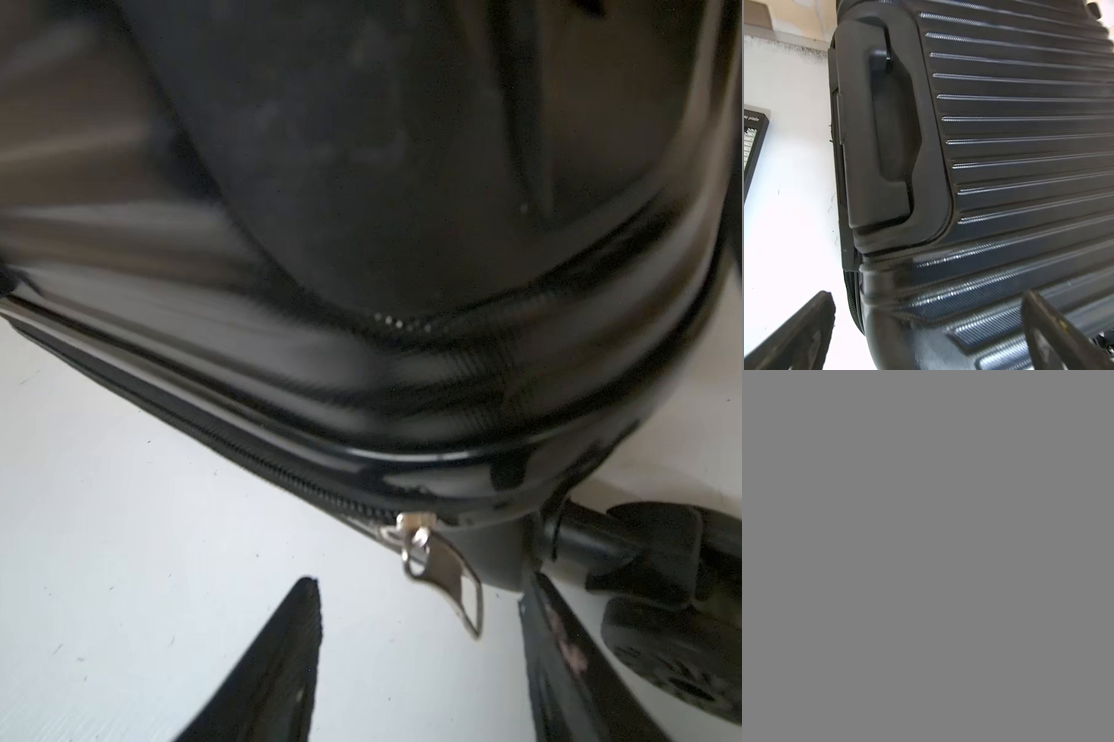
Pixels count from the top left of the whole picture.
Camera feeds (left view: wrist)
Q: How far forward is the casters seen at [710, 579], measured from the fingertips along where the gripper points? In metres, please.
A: Approximately 0.024 m.
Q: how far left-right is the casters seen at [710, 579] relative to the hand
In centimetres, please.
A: Close to 9.1 cm to the right.
